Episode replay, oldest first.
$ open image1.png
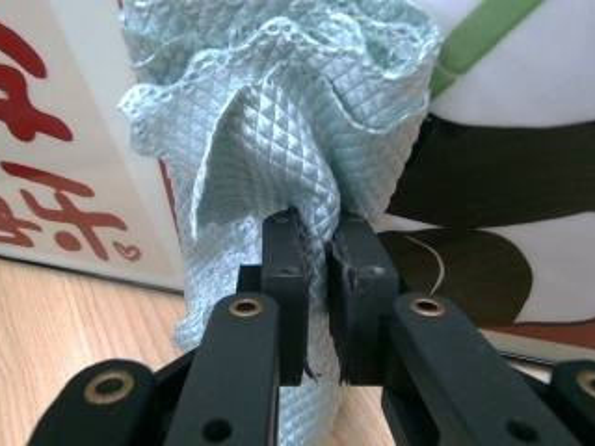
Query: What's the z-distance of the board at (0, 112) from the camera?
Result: 4.8 inches
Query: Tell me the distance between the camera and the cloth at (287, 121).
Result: 3.2 inches
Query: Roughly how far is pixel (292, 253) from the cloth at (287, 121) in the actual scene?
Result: 1.1 inches
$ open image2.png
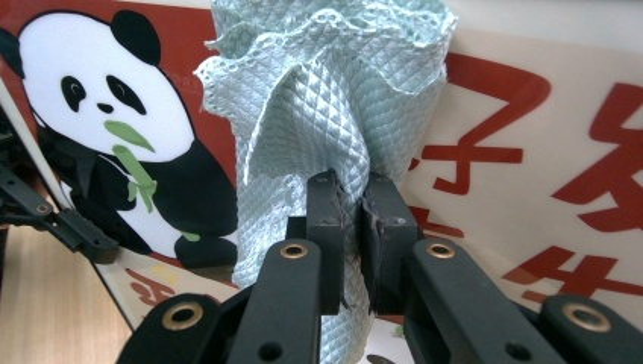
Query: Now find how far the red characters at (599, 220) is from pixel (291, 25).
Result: 4.0 inches
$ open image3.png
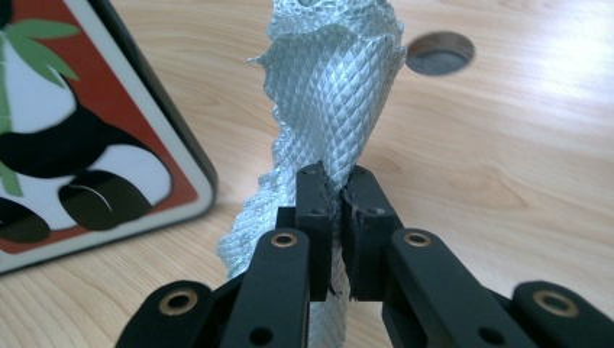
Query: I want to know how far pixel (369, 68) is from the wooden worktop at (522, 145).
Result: 5.7 inches
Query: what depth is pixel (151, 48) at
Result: 13.7 inches
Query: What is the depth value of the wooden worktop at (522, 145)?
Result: 7.0 inches
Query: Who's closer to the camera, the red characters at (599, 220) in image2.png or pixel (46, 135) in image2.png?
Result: the red characters at (599, 220) in image2.png
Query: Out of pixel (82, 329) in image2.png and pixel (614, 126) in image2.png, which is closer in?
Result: pixel (614, 126) in image2.png
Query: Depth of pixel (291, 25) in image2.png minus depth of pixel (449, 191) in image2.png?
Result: -1.0 inches
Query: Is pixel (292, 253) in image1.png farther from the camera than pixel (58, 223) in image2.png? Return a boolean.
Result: false
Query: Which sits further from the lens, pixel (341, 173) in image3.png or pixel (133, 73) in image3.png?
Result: pixel (133, 73) in image3.png
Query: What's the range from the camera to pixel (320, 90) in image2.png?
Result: 3.2 inches
